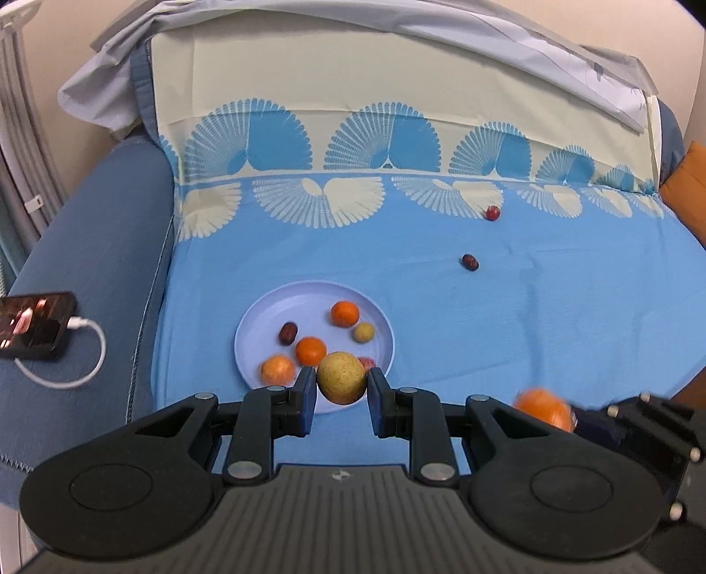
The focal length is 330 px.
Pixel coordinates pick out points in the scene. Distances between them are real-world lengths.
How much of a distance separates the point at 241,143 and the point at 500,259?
0.546 m

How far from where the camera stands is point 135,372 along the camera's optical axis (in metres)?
0.326

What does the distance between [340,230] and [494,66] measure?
55.8 centimetres

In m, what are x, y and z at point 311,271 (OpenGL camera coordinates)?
(-0.051, 0.036, -0.517)

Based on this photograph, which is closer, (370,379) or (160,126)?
(370,379)

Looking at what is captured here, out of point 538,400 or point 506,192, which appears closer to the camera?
point 538,400

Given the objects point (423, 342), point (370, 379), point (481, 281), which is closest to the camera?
point (370, 379)

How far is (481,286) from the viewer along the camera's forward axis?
0.505 meters

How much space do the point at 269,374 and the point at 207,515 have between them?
1.052ft

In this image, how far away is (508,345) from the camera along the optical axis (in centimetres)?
42.6

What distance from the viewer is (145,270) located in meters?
0.413

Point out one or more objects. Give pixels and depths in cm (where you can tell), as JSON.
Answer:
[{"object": "black phone", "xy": [35, 327]}, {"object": "dark red oval fruit", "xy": [470, 262], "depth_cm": 52.5}, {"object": "pale lilac round plate", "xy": [309, 298], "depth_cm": 46.4}]

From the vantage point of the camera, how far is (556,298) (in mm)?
490

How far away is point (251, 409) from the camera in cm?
8.8

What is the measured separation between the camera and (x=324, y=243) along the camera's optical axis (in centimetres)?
56.4

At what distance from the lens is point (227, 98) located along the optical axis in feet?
1.717

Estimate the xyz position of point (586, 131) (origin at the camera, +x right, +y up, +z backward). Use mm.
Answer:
(735, 494, -699)

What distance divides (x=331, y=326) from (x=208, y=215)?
0.360 meters
